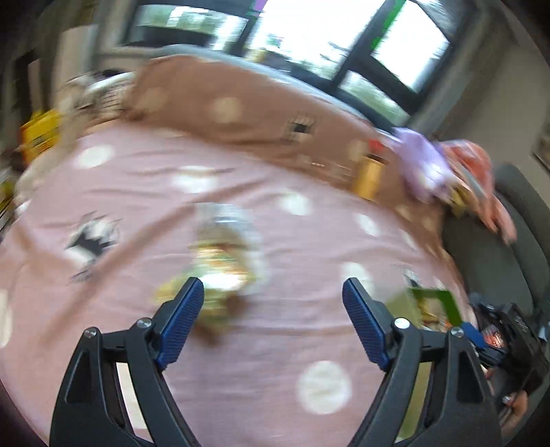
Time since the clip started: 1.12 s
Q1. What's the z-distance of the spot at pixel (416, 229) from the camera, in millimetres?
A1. around 665 millimeters

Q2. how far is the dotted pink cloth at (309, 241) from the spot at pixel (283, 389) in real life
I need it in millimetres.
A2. around 238 millimeters

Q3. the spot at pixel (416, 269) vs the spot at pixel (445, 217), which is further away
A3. the spot at pixel (445, 217)

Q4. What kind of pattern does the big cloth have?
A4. Pale round dots, with some dark figures

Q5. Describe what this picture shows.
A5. Two dark gripper fingers reach over a spotted pink cloth with a blurry yellow-green and clear item on it, a green container at the right, and bright windows behind.

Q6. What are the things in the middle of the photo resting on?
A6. They are resting on a large piece of pinkish cloth with pale dots.

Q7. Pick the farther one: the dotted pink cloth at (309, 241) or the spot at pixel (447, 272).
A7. the spot at pixel (447, 272)

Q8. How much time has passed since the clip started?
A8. 1.12 s

